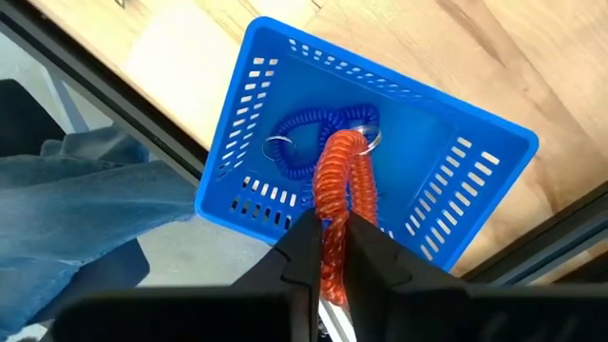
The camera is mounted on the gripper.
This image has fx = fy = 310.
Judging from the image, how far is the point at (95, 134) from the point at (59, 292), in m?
0.336 meters
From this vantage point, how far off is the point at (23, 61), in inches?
40.3 inches
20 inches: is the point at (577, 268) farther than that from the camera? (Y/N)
N
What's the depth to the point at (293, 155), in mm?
217 millimeters
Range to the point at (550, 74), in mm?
192 millimeters
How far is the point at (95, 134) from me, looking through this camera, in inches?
22.6 inches
